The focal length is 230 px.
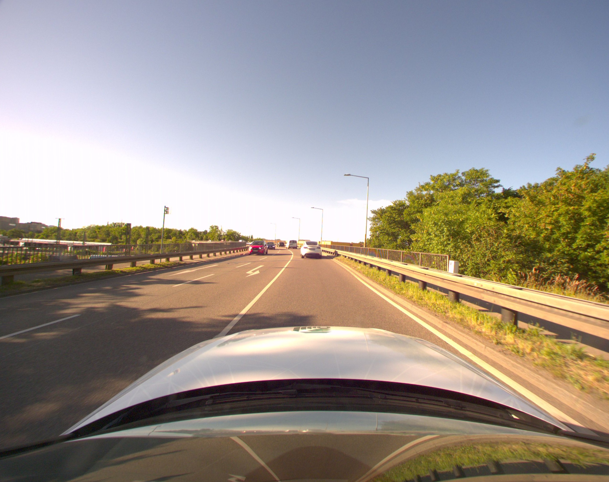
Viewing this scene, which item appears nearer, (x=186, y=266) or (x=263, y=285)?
(x=263, y=285)

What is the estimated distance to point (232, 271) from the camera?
11874 millimetres

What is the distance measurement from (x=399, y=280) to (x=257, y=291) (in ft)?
15.4

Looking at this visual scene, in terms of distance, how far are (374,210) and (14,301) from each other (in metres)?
24.5

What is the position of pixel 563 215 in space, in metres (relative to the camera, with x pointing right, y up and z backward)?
(9.99, 0.94, -8.93)

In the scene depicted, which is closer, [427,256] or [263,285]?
[263,285]

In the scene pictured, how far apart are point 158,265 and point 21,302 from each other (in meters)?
7.36

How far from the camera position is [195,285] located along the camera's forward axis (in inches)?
315

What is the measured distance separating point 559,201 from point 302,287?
460 inches

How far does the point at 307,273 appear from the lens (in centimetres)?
1130

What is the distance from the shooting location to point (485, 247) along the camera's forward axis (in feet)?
27.1

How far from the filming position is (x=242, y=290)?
23.8 ft

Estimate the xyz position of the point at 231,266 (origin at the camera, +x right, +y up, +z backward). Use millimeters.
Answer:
(-4848, -1645, -14235)

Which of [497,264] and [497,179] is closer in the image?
[497,264]

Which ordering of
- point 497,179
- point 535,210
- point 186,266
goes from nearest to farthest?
1. point 535,210
2. point 186,266
3. point 497,179

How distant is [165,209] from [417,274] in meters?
14.1

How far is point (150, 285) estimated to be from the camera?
7.94m

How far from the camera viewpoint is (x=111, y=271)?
10219 mm

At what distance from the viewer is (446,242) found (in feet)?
32.5

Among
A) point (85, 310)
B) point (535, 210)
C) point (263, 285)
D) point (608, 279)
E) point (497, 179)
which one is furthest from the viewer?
point (497, 179)

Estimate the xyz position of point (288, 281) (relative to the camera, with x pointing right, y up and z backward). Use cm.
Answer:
(-78, -159, -877)

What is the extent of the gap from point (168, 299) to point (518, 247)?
13.0m

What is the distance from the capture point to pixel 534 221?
32.4ft
